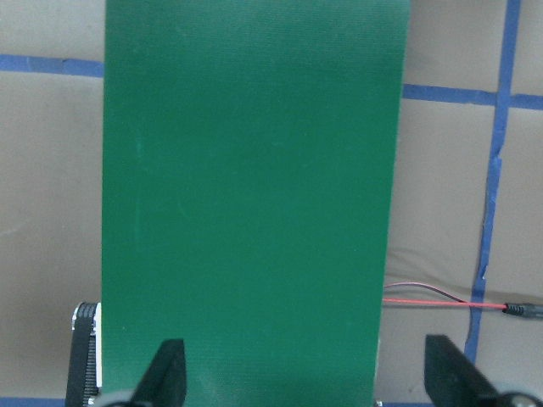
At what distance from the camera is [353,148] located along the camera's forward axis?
20.2cm

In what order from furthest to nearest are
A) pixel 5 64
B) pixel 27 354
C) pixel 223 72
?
pixel 27 354 > pixel 5 64 > pixel 223 72

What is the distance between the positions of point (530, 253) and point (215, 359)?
24.0cm

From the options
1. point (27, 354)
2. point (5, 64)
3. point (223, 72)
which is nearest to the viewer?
point (223, 72)

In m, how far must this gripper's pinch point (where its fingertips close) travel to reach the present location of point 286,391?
0.074

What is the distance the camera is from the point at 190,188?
0.200 m

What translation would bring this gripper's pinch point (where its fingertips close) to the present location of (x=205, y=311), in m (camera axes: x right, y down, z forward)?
(-0.048, 0.000, 0.049)

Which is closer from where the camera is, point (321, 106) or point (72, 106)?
point (321, 106)

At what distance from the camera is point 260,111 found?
7.79 inches

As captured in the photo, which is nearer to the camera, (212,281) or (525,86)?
(212,281)

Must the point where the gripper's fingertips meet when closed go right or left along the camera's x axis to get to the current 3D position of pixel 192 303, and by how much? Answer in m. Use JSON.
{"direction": "left", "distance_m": 0.055}

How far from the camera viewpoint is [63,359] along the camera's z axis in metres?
0.283

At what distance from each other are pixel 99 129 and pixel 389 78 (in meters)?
0.188

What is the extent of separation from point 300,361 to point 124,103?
163 mm

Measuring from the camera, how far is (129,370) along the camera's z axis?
0.210 m

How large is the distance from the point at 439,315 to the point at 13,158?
0.321 metres

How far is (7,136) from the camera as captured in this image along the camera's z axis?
263 millimetres

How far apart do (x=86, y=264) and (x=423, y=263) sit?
0.241 metres

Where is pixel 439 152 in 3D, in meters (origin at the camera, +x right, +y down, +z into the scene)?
(0.118, -0.036, 0.279)

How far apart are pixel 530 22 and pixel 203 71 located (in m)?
0.235

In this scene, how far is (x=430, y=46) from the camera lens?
0.887 ft

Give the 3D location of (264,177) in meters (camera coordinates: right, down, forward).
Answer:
(-0.005, -0.013, 0.202)

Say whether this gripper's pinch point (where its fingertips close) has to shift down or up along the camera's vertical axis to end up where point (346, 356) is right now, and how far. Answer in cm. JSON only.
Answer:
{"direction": "down", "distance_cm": 2.6}

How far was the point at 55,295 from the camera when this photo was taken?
0.911ft

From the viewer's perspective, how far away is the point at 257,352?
8.43 inches

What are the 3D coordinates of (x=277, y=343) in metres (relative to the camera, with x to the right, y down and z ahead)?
(0.002, 0.076, 0.214)

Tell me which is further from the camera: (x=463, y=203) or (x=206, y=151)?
(x=463, y=203)
